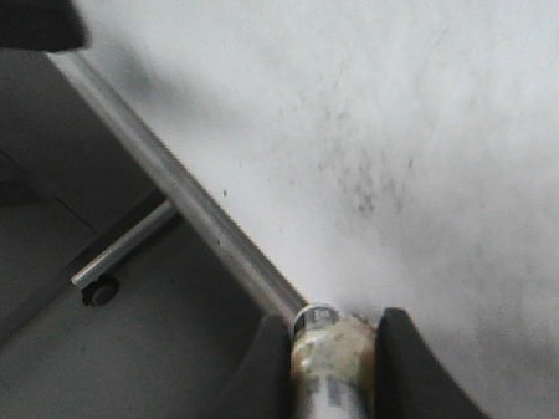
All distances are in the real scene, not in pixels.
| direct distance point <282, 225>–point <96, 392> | 115.2 cm |
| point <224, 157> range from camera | 26.7 cm |
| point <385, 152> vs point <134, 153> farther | point <134, 153> |
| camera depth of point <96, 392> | 127.6 cm |
